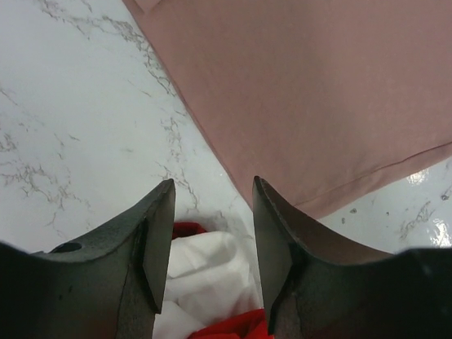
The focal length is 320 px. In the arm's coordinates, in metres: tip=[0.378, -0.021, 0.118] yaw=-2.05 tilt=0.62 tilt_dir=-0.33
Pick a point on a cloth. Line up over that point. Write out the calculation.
Cloth: at (319, 63)
Where the gripper would land: (229, 134)
Offset right in the picture ≈ 0.064 m
Offset up in the picture ≈ 0.054 m
Picture right, in the arm's axes = (cos(yaw), sin(yaw)) = (cos(-2.05), sin(-2.05)) = (-0.461, -0.887)
Picture up, in the arm's axes = (-sin(yaw), cos(yaw)) = (0.887, -0.461)
Move = offset right × picture right + offset up × picture up = 0.064 × (-0.461, -0.887) + 0.054 × (0.887, -0.461) = (0.018, -0.082) m
New position = tip + move = (0.378, -0.021) + (0.018, -0.082) = (0.396, -0.103) m
Length of the move = √(0.018² + (-0.082)²) = 0.084 m
Lined up already (within 0.02 m)? 0.084 ≥ 0.02, so no
